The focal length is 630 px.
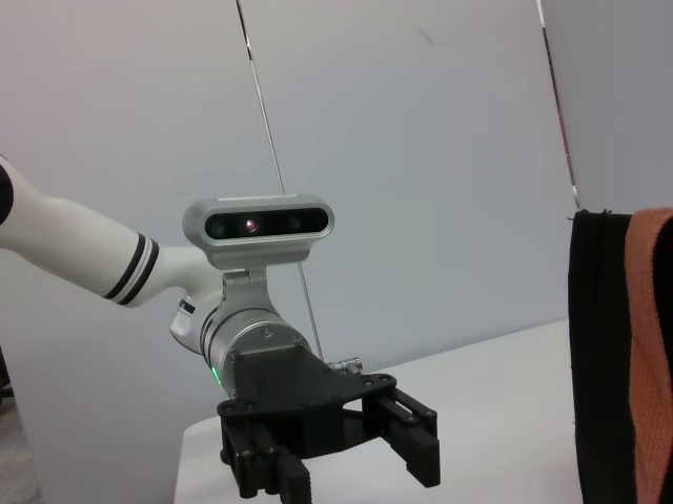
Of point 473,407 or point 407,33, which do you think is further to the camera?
point 407,33

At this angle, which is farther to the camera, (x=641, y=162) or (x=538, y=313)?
(x=538, y=313)

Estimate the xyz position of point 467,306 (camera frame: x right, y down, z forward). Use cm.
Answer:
(17.9, 7.6, 92.0)

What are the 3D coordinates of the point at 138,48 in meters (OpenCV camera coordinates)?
(-0.262, -0.261, 0.819)

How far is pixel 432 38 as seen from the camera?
88.5 centimetres

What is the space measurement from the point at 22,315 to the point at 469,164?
0.623 meters

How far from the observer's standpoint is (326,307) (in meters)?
0.882

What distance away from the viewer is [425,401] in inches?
28.99

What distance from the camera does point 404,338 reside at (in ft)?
2.971

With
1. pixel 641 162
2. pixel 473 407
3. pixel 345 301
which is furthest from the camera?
pixel 345 301

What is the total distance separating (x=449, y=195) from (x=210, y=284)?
1.451ft

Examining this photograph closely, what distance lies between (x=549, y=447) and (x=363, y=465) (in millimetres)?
172

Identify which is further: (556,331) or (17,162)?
(556,331)

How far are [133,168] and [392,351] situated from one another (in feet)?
1.410

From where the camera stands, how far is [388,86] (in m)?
0.878

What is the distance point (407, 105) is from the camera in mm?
884

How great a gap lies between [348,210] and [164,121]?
0.881 feet

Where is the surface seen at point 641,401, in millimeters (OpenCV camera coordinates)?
(120, 60, 258)

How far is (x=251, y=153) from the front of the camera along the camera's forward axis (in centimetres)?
85.2

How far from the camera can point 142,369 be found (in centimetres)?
83.3

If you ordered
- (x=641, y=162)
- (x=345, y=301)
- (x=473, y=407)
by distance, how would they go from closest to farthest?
(x=473, y=407), (x=641, y=162), (x=345, y=301)

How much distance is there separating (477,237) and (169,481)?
0.537 metres

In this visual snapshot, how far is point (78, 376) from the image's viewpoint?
2.689ft
